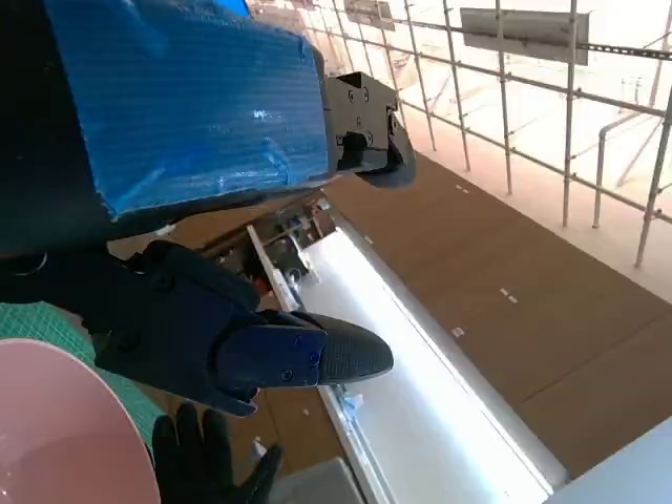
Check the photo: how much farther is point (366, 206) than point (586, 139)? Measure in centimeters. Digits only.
57
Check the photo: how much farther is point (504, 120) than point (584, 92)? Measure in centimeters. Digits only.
67
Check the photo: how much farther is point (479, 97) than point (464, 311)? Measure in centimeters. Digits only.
124
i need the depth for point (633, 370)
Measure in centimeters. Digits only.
162
